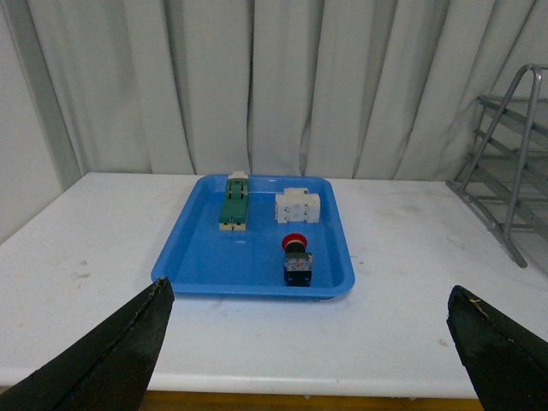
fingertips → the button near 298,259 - 36 cm
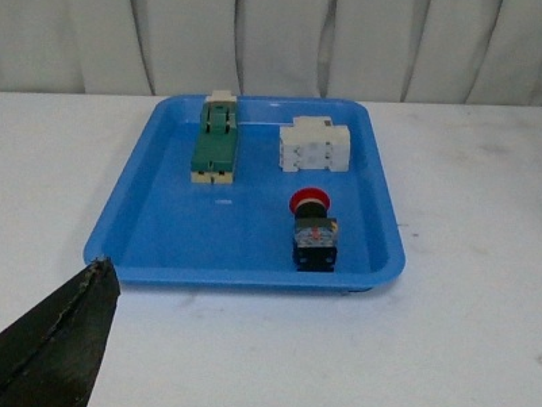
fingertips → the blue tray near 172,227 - 43 cm
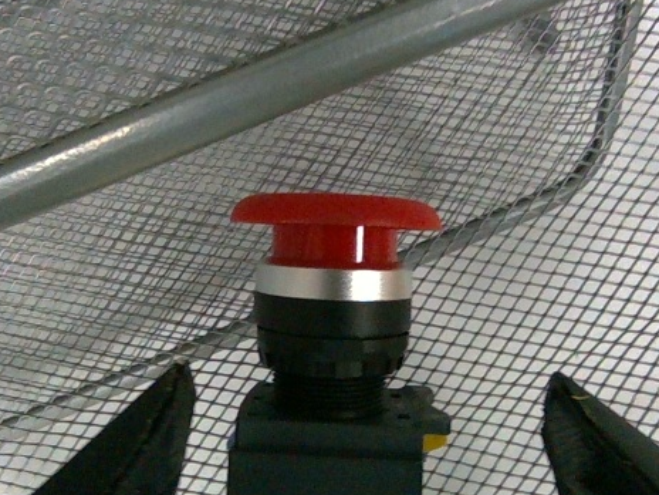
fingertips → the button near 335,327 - 1 cm
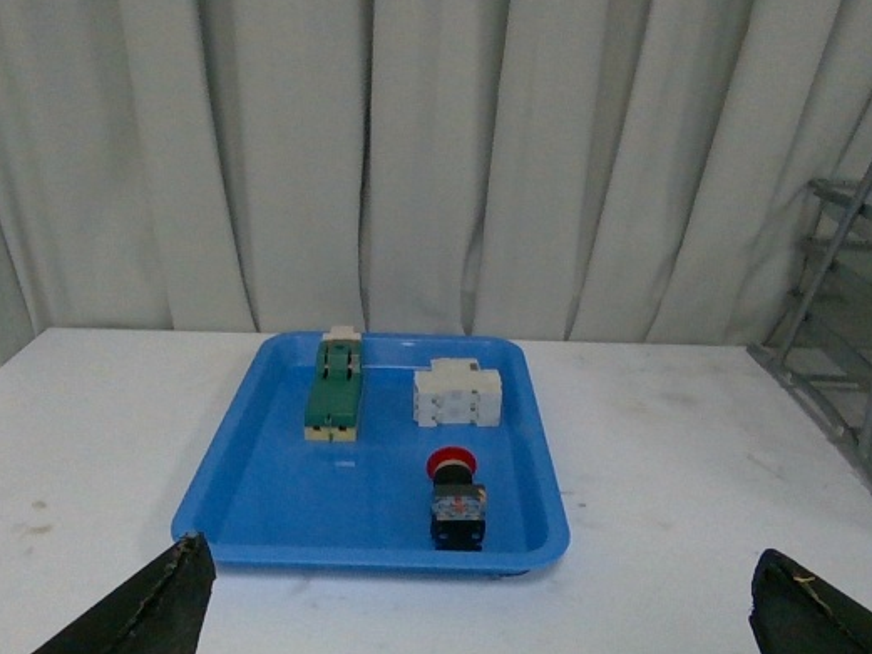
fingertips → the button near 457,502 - 36 cm
